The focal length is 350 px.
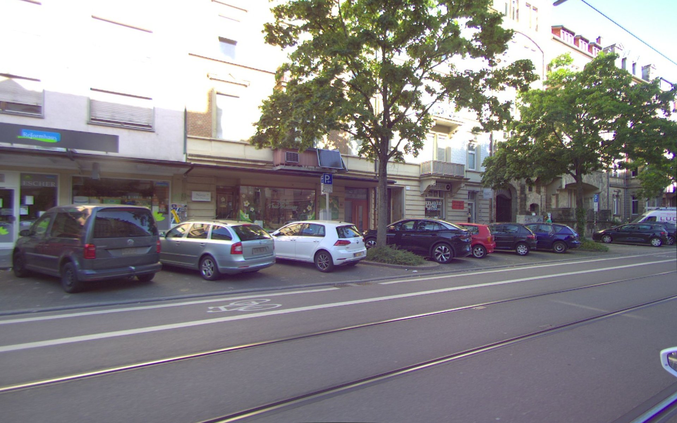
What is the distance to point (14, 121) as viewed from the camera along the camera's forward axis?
12597 millimetres

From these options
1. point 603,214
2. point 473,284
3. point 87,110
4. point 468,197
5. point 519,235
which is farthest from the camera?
point 603,214

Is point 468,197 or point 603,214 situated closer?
point 468,197

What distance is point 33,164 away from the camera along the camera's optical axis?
12.9 metres

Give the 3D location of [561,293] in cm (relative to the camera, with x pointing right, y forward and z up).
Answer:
(451, 709, -157)

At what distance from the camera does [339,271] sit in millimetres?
10242

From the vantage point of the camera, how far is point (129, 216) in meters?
7.89

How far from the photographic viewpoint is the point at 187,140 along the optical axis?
612 inches

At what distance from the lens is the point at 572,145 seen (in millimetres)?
16563

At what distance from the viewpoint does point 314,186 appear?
62.0 ft

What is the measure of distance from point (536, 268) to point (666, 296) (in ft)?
13.9

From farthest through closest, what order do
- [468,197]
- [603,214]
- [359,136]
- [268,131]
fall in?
[603,214]
[468,197]
[359,136]
[268,131]

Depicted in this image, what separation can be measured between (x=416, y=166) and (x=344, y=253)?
13.8 meters

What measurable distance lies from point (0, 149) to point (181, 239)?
281 inches

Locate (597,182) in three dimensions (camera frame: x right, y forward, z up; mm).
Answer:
(23995, 32508, 2809)

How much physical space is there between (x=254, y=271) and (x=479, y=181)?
20539 mm

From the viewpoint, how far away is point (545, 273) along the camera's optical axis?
1018cm

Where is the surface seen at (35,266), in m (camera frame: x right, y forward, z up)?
(-6.98, 7.94, -1.15)

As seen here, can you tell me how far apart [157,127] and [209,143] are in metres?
2.18

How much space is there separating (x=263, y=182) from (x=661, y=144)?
19.2 meters

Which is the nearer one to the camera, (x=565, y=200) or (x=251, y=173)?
(x=251, y=173)

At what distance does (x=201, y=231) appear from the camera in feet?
29.5
